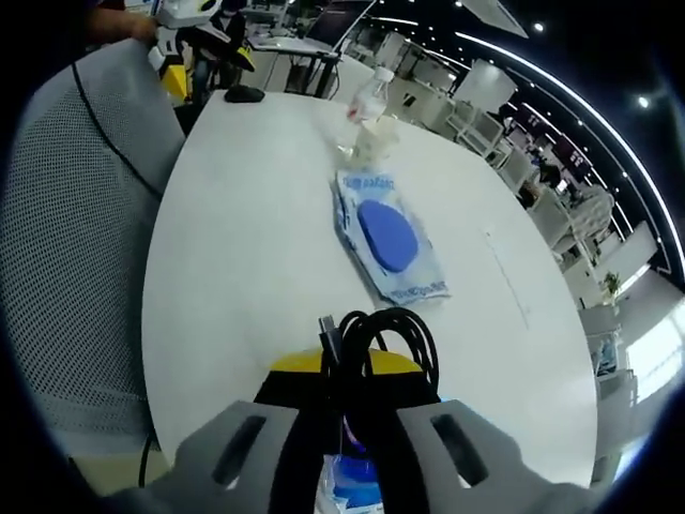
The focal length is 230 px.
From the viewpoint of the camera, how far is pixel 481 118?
7.224ft

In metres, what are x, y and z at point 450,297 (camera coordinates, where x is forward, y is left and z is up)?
(0.267, -0.133, -0.057)

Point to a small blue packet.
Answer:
(353, 482)

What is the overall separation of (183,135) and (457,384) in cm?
55.4

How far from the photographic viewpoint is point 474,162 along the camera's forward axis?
787 millimetres

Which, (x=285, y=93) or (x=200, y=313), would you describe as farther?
(x=285, y=93)

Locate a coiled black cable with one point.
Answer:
(377, 344)

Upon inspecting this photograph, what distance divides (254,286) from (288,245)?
6.2 cm

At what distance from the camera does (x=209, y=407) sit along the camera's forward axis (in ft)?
0.407

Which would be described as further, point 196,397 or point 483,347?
point 483,347

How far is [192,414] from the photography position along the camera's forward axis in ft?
0.370

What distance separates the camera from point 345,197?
0.304 metres

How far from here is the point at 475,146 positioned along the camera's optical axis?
241.0cm

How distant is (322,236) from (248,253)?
0.293 feet

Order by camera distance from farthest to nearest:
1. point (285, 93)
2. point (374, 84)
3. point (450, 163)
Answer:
point (450, 163) > point (285, 93) > point (374, 84)

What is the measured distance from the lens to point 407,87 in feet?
14.054

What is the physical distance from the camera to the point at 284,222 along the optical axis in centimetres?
25.8

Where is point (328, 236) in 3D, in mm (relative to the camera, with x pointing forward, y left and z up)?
(270, 22, 20)

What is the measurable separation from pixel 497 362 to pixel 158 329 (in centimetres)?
41.5
